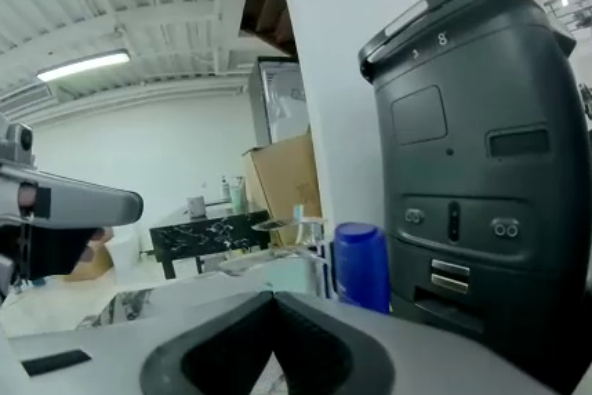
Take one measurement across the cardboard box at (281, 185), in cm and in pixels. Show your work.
Actual span ≈ 30.2 cm
Opposite edges: (276, 145), (286, 217)
Apparent span = √((286 - 276)² + (217 - 145)²) = 73 px
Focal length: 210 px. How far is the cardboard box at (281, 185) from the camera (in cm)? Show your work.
Depth = focal length · actual span / apparent span = 210 · 30.2 / 73 = 86.9 cm
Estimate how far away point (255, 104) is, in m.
1.822
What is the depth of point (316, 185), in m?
0.876
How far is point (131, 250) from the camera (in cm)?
254.2
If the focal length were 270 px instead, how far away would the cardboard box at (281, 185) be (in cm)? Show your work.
Depth = focal length · actual span / apparent span = 270 · 30.2 / 73 = 111.7 cm
